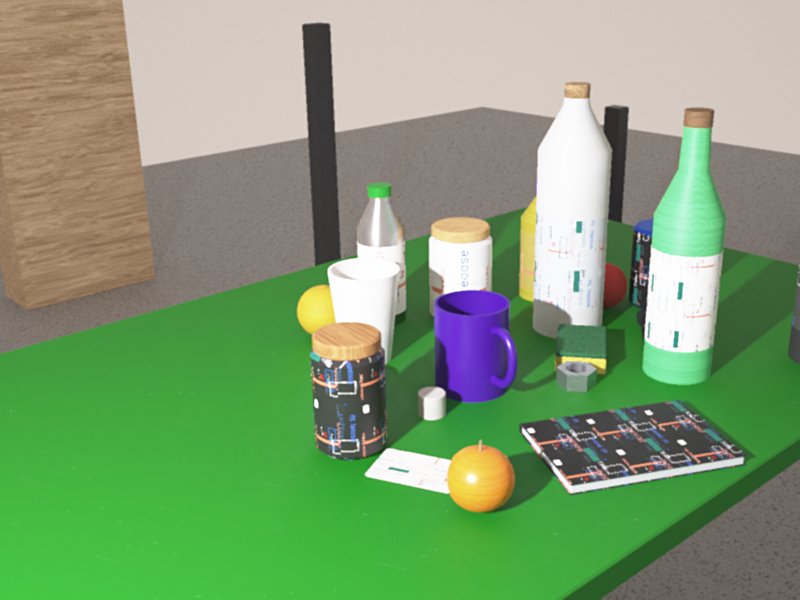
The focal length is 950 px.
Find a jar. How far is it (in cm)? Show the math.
Position in the image: (349, 390)
Edge pixels: (346, 321), (351, 459)
Apparent span = √((351 - 346)² + (459 - 321)²) = 138 px
Physical span ≈ 13.4 cm
Distance from the camera = focal length × physical span / apparent span = 950 × 13.4 / 138 = 92.2 cm
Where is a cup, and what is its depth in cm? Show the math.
Position in the image: (366, 294)
Edge pixels: (334, 306), (394, 312)
Apparent span = √((394 - 334)² + (312 - 306)²) = 60 px
Physical span ≈ 7.1 cm
Distance from the camera = focal length × physical span / apparent span = 950 × 7.1 / 60 = 112.4 cm
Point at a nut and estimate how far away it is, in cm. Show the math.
Position in the image: (576, 376)
Edge pixels: (556, 376), (596, 376)
Apparent span = 596 - 556 = 40 px
Physical span ≈ 4.4 cm
Distance from the camera = focal length × physical span / apparent span = 950 × 4.4 / 40 = 104.5 cm
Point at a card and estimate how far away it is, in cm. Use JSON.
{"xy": [411, 470], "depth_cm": 90.7}
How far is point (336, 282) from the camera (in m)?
1.09
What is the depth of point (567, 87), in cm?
112.2
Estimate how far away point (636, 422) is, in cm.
96.7
